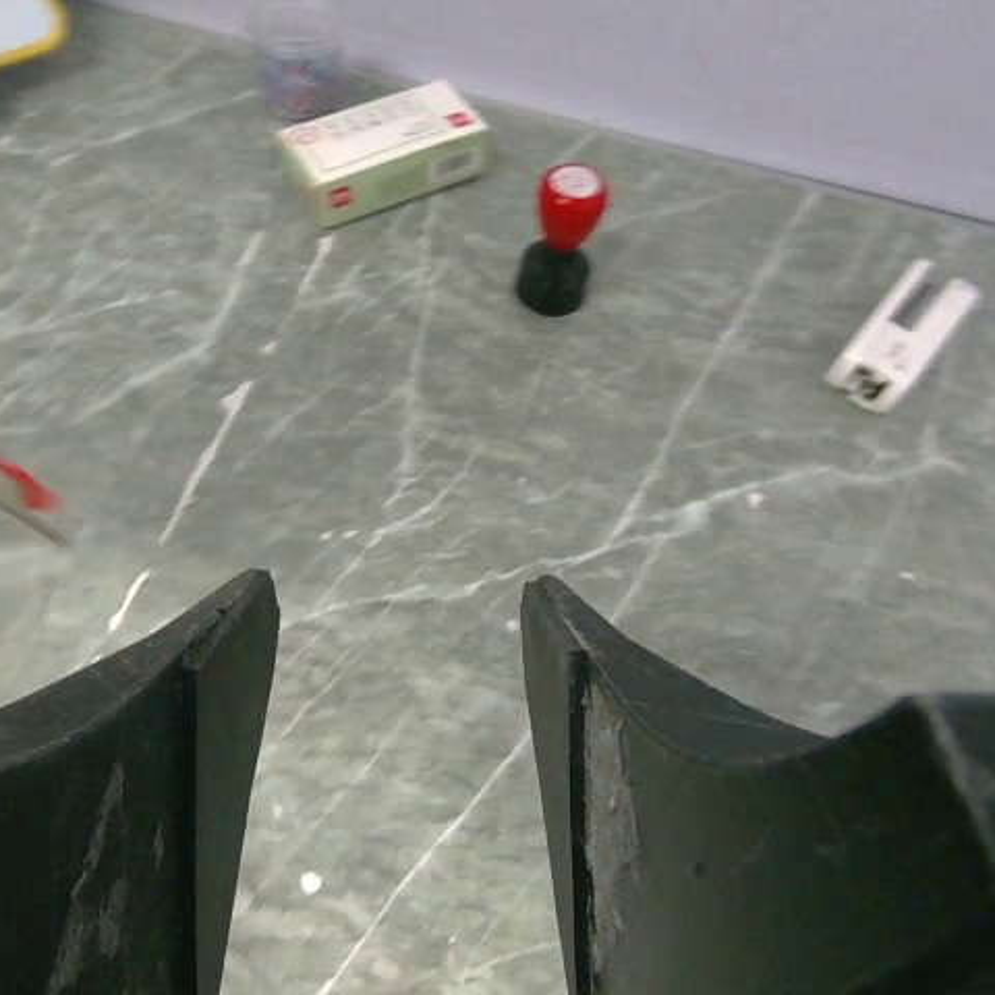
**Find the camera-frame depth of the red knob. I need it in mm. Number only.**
396

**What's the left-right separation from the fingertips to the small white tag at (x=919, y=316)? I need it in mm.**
right: 265

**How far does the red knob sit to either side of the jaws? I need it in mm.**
right: 72

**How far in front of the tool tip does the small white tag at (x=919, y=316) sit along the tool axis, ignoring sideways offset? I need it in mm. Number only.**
267

